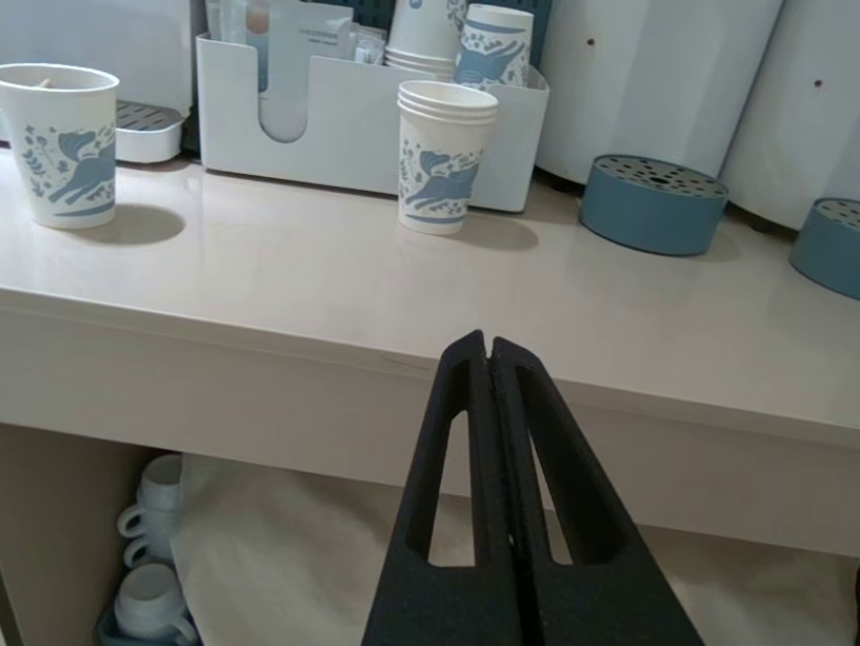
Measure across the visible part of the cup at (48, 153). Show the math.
Physical size ≈ 10.5 cm
Opposite edges: (46, 224), (51, 64)
Size in pixels = sqrt((51 - 46)^2 + (224 - 64)^2) = 160 px
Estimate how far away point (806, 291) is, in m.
0.550
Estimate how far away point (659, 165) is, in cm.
62.4
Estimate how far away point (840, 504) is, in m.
0.421
